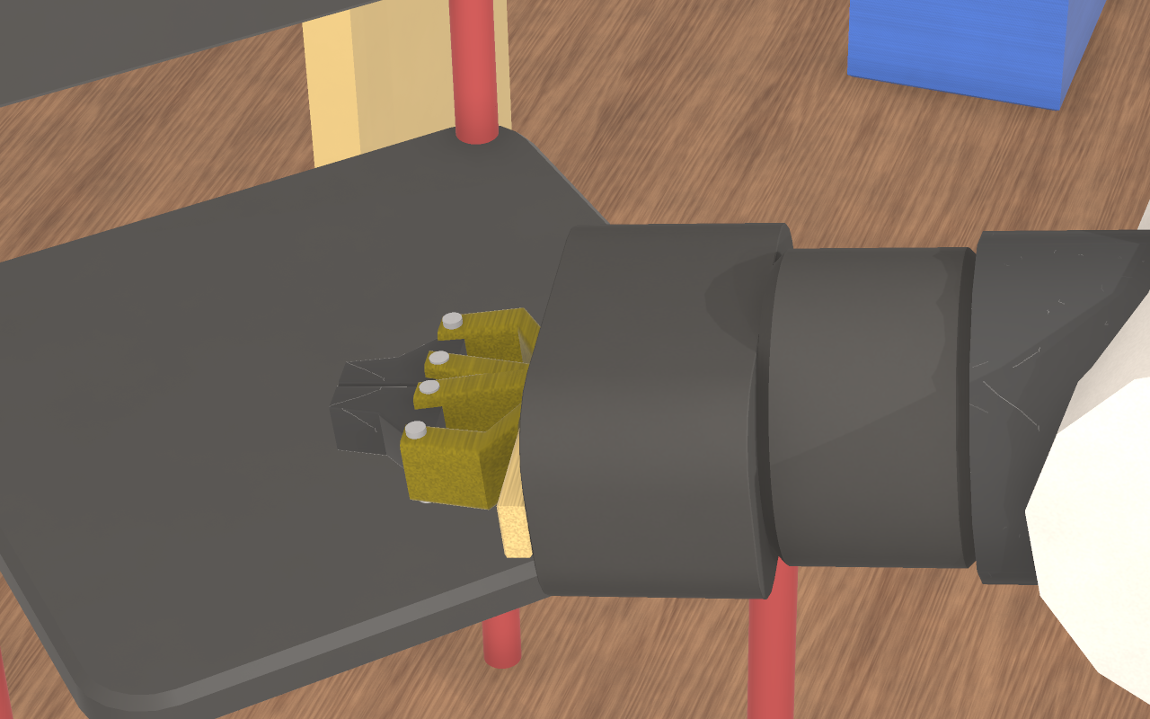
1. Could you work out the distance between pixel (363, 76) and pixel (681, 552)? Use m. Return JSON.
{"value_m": 1.47}
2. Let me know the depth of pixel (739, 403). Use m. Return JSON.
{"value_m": 0.64}
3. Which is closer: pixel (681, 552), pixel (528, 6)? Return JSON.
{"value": "pixel (681, 552)"}
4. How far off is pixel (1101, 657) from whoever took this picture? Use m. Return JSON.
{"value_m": 0.64}
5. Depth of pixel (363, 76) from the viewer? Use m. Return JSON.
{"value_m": 2.09}
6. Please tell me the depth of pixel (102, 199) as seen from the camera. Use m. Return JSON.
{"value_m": 2.77}
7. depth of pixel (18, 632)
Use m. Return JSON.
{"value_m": 2.32}
